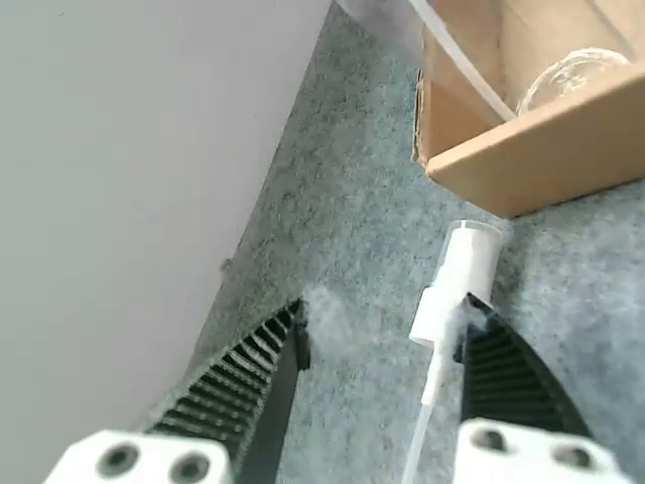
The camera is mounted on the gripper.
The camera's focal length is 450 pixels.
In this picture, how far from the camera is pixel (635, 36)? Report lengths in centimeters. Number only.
14.1
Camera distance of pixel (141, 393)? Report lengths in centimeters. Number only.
31.7
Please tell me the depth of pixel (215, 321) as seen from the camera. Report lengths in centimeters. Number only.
31.7
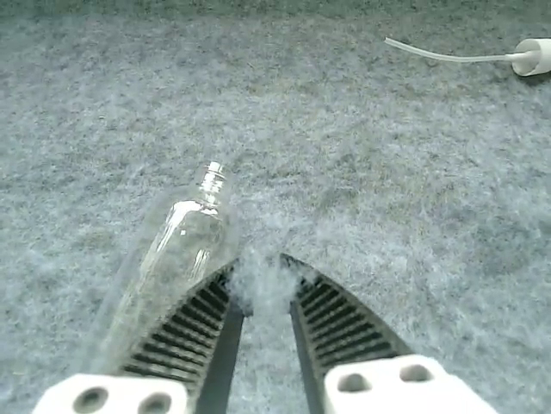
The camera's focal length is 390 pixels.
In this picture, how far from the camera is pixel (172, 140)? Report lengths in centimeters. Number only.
21.6
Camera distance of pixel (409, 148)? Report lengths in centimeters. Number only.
22.4
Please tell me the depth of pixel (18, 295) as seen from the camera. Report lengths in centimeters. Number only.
17.1
